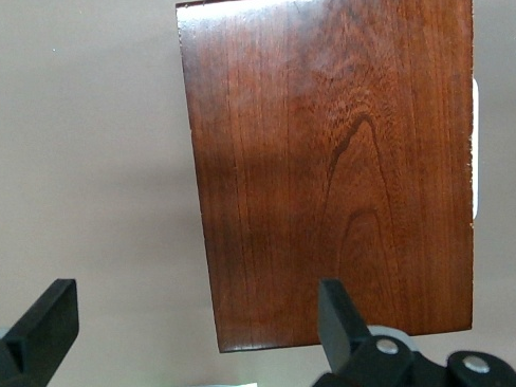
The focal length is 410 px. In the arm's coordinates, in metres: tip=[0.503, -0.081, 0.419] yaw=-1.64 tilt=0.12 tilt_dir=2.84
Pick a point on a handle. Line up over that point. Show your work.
Handle: at (475, 144)
Going straight down, the gripper lands at: (219, 158)
Offset right in the picture ~ 0.234 m
Offset up in the picture ~ 0.008 m
Picture right, in the arm's axes = (cos(yaw), sin(yaw)) = (cos(-1.64), sin(-1.64)) = (-0.069, -0.998)
Picture up, in the arm's axes = (-sin(yaw), cos(yaw)) = (0.998, -0.069)
Move = offset right * picture right + offset up * picture up = 0.234 * (-0.069, -0.998) + 0.008 * (0.998, -0.069) = (-0.008, -0.234) m
Goal = tip + move = (0.503, -0.081) + (-0.008, -0.234) = (0.495, -0.315) m
Distance to move = sqrt((-0.008)**2 + (-0.234)**2) = 0.234 m
Lined up to begin with (within 0.02 m)? 0.234 >= 0.02, so no
